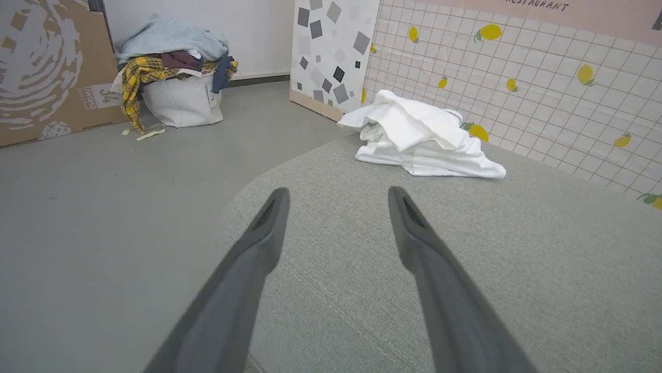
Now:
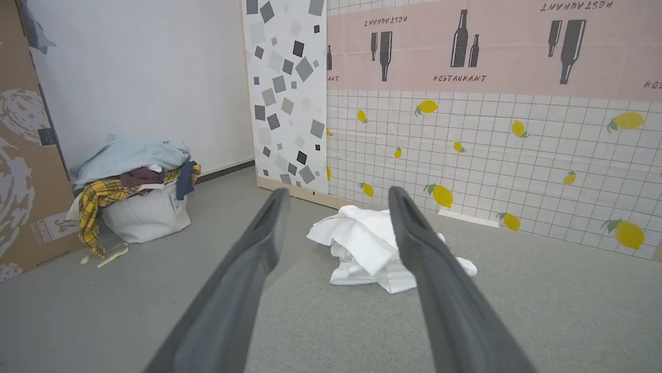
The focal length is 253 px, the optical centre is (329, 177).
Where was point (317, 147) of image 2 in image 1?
[357, 64]
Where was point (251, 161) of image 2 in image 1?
[286, 75]
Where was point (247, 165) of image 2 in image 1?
[282, 78]
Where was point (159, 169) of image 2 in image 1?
[198, 55]
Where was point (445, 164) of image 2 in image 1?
[491, 102]
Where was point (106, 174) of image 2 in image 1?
[148, 51]
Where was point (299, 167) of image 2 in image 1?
[334, 84]
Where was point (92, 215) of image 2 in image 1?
[134, 89]
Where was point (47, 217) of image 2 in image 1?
[94, 85]
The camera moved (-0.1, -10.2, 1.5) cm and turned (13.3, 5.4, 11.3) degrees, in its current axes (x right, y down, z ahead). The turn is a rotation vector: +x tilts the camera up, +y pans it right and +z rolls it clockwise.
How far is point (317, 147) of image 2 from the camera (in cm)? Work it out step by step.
Same point in image 1: (357, 64)
Lens distortion: small
Corrected for the turn = (357, 64) rotated by (-13.3, -5.4, -11.3) degrees = (316, 128)
Disparity in y = 128 - 147 = -19 px
Pixels from centre = 128 - 177 = -49 px
Depth = (focal length · move down - pixels from centre · move ahead) / disparity = (253 · (-10.2) - (-49) · 1.5) / (-19) = (-2580.6 - (-73.5)) / (-19) = -2507.1 / (-19) = 132.0 cm
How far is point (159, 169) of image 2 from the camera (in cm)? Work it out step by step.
Same point in image 1: (198, 55)
Lens distortion: small
Corrected for the turn = (198, 55) rotated by (-13.3, -5.4, -11.3) degrees = (161, 145)
Disparity in y = 145 - 169 = -24 px
Pixels from centre = 145 - 177 = -32 px
Depth = (focal length · move down - pixels from centre · move ahead) / disparity = (253 · (-10.2) - (-32) · 1.5) / (-24) = (-2580.6 - (-48)) / (-24) = -2532.6 / (-24) = 105.5 cm
